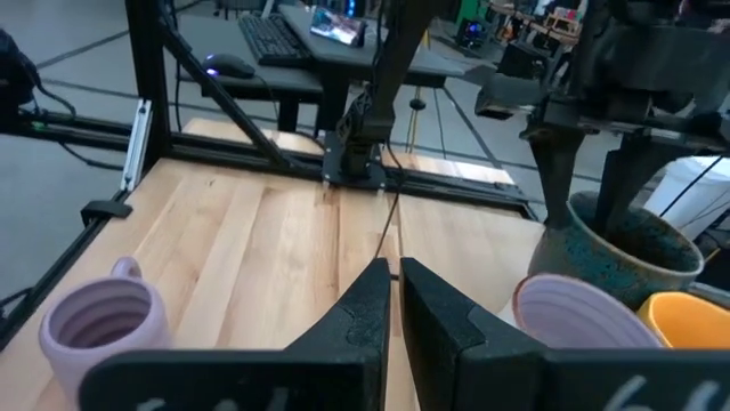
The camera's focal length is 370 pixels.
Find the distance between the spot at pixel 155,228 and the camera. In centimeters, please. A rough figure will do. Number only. 53
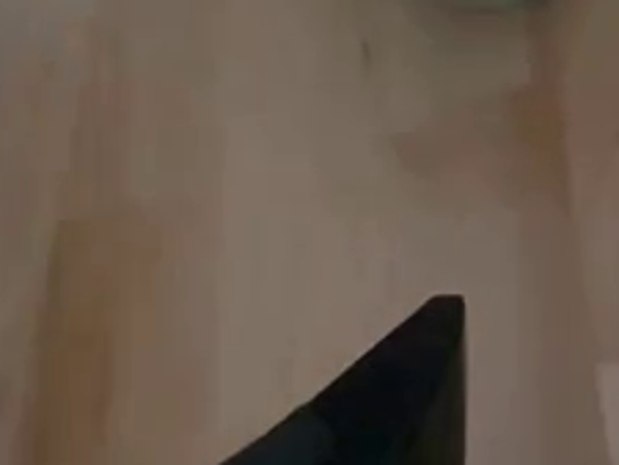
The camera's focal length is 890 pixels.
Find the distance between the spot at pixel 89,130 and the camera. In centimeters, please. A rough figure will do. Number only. 27
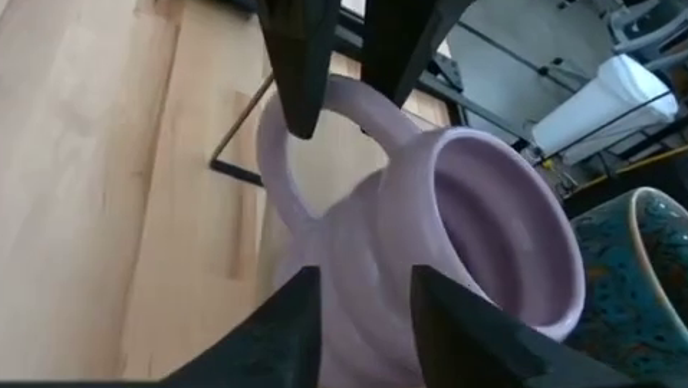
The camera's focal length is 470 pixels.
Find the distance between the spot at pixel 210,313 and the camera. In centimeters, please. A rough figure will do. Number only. 35
